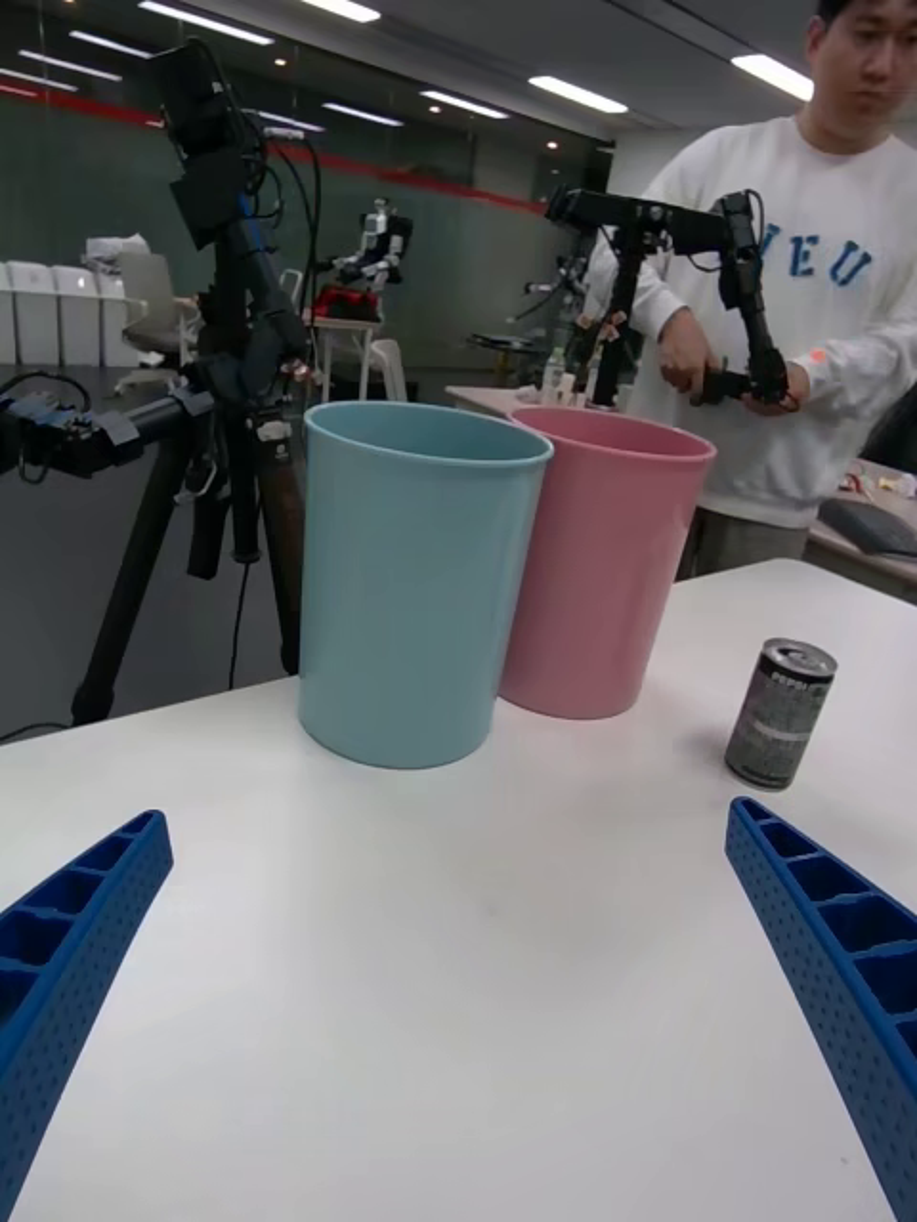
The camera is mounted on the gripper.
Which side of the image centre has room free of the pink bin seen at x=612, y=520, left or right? Left
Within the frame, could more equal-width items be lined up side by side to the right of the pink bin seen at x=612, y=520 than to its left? No
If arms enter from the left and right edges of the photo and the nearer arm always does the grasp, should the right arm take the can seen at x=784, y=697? Yes
